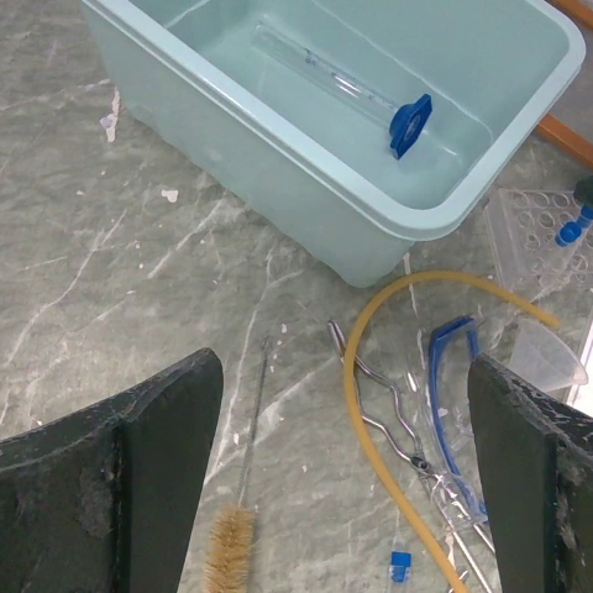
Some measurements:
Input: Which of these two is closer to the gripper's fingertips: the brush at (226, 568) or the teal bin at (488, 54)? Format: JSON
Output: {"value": "brush"}
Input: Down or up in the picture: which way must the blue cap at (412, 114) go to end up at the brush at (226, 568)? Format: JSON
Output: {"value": "down"}
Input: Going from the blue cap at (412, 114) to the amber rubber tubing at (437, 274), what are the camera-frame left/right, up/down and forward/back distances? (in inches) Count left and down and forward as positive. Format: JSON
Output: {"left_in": -0.8, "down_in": 5.0, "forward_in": 0.1}
